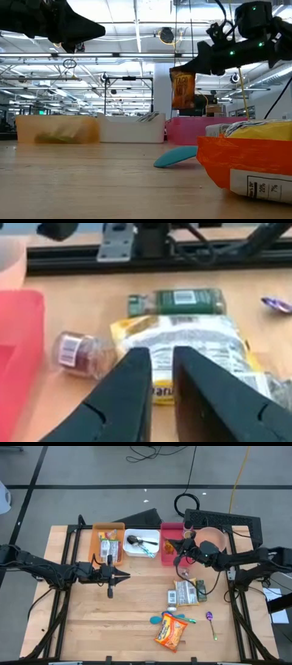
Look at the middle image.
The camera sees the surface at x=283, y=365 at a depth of 45.5 cm.
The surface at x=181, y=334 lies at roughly 42.3 cm from the camera.
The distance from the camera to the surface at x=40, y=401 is 42.2 cm.
